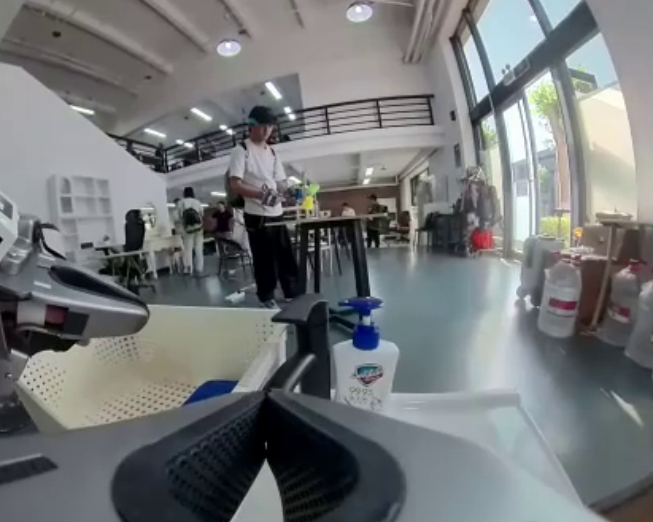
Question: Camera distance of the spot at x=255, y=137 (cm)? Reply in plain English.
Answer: From the viewpoint of this photo, the spot at x=255, y=137 is 164.1 centimeters away.

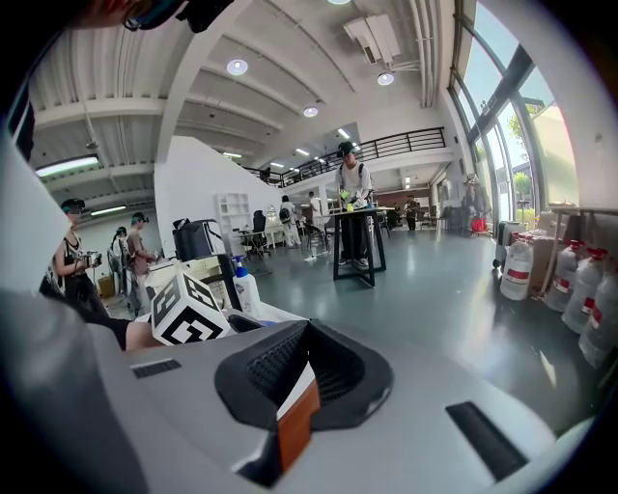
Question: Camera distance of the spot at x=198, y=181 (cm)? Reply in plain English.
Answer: From the viewpoint of this photo, the spot at x=198, y=181 is 291.7 centimeters away.

